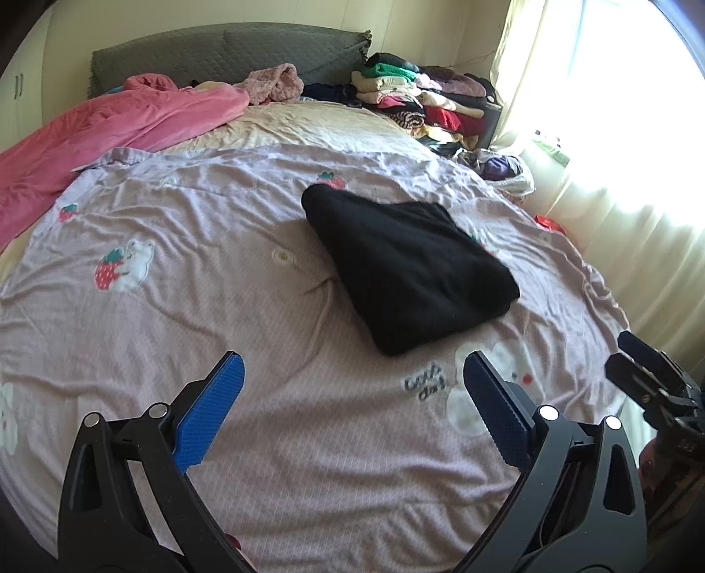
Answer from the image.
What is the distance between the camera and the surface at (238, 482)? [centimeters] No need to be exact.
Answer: Maybe 14 cm.
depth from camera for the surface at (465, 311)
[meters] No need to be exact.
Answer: Looks like 0.25 m.
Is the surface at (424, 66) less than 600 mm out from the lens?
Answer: no
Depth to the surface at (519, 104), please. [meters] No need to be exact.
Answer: Around 1.29 m.
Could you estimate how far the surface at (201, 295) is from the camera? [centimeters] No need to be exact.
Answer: About 25 cm from the camera.
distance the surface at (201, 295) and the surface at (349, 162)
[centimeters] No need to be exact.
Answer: Somewhere around 45 cm.
